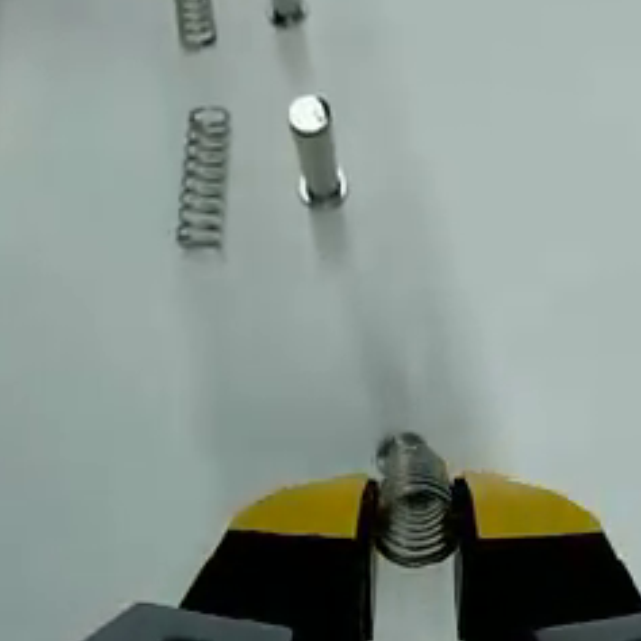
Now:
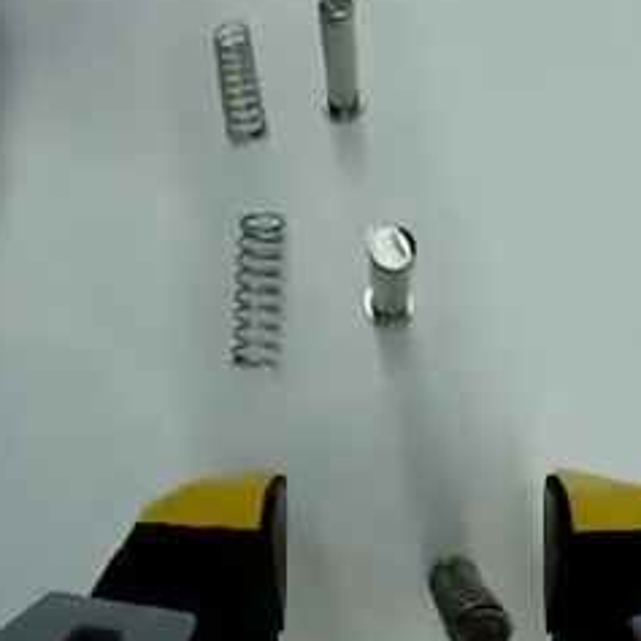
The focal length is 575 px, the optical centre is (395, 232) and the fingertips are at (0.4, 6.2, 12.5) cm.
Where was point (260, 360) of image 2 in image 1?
[203, 242]
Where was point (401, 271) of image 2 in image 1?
[319, 137]
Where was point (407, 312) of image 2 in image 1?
[340, 193]
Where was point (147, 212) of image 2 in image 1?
[106, 115]
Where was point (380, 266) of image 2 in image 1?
[298, 131]
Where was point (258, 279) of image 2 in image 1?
[203, 168]
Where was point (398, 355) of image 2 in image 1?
[332, 235]
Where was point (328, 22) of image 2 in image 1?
out of view
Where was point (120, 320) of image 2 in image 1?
[79, 213]
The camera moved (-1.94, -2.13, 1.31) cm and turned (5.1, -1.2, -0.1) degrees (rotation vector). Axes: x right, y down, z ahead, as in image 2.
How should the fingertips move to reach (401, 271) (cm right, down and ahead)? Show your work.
Match in image 1: (319, 137)
Lens distortion: small
Corrected for the turn = (319, 137) rotated by (-5.1, 1.2, 0.1) degrees = (332, 189)
Disparity in y = 189 − 271 = -82 px
Pixels from centre = 189 − 232 = -43 px
Depth = (focal length × move down − pixels from centre × move ahead) ÷ disparity = (575 × (-2.13) − (-43) × 1.31) ÷ (-82) = (-1224.75 − (-56.33)) ÷ (-82) = -1168.42 ÷ (-82) = 14.2 cm
Right of the camera = (x − centre x) × depth ÷ focal length = (401 − 395) × 14.2 ÷ 575 = 0.1 cm
Down from the camera = (y − centre y) × depth ÷ focal length = (271 − 232) × 14.2 ÷ 575 = 1.0 cm
Offset = (right, down, depth) − fingertips = (0.1, 1.0, 14.2) − (0.4, 6.2, 12.5) = (-0.3, -5.2, 1.7) cm
Between the fingers? no
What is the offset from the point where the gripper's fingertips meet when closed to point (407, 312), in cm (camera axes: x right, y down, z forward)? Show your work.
Match in image 1: (340, 193)
Lens distortion: small
Corrected for the turn = (340, 193) rotated by (-5.1, 1.2, 0.1) degrees = (352, 244)
Disparity in y = 244 − 312 = -68 px
Pixels from centre = 244 − 232 = 12 px
Depth = (focal length × move down − pixels from centre × move ahead) ÷ disparity = (575 × (-2.13) − 12 × 1.31) ÷ (-68) = (-1224.75 − 15.72) ÷ (-68) = -1240.47 ÷ (-68) = 18.2 cm
Right of the camera = (x − centre x) × depth ÷ focal length = (407 − 395) × 18.2 ÷ 575 = 0.4 cm
Down from the camera = (y − centre y) × depth ÷ focal length = (312 − 232) × 18.2 ÷ 575 = 2.5 cm
Offset = (right, down, depth) − fingertips = (0.4, 2.5, 18.2) − (0.4, 6.2, 12.5) = (0.0, -3.7, 5.7) cm
Between the fingers? no
